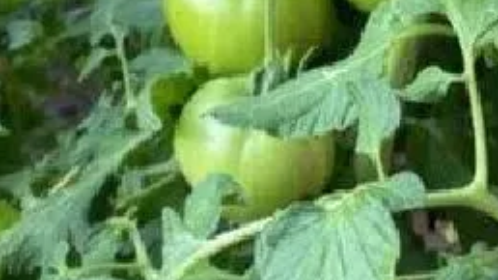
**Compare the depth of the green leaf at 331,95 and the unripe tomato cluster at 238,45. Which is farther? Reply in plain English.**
It's the unripe tomato cluster.

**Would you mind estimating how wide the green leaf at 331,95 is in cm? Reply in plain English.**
About 3.3 centimetres, judging by the image.

